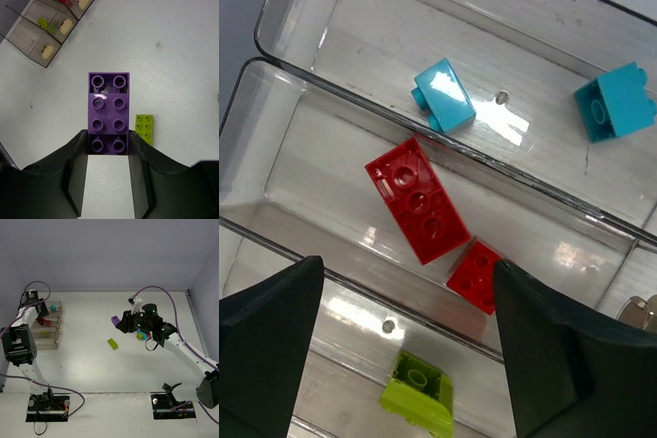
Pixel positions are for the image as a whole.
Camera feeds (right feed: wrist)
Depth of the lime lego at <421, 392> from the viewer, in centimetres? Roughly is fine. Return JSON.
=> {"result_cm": 20}
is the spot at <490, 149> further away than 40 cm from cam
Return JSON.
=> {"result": false}
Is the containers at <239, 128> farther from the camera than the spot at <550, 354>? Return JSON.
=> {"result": true}
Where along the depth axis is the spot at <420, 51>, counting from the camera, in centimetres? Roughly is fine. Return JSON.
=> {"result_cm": 21}
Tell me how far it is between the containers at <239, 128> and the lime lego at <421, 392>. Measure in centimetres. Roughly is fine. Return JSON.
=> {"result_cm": 19}
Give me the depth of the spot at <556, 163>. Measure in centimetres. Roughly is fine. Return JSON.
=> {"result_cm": 21}
